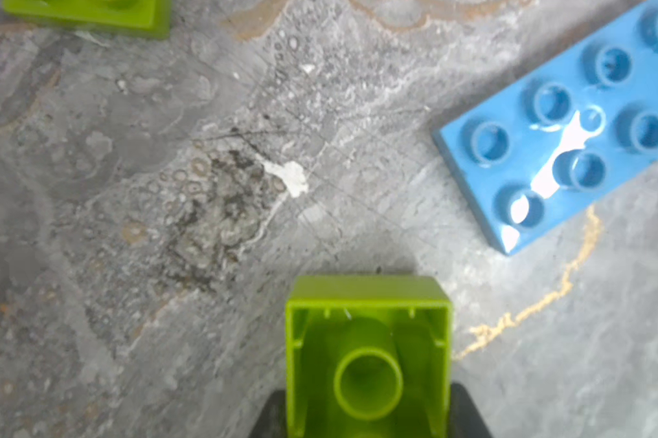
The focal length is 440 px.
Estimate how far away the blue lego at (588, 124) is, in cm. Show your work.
Actual span ≈ 3.2 cm
Opposite edges: (549, 61), (625, 182)
Span in the image = sqrt((625 - 549)^2 + (182 - 61)^2) = 143 px
Distance from the camera = focal length * actual span / span in the image = 440 * 3.2 / 143 = 9.8 cm
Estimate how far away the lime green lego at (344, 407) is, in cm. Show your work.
Actual span ≈ 3.0 cm
Opposite edges: (287, 407), (448, 408)
Span in the image = sqrt((448 - 287)^2 + (408 - 407)^2) = 161 px
Distance from the camera = focal length * actual span / span in the image = 440 * 3.0 / 161 = 8.2 cm
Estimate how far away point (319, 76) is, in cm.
10.6
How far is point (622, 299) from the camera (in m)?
0.112
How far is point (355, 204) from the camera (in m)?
0.107
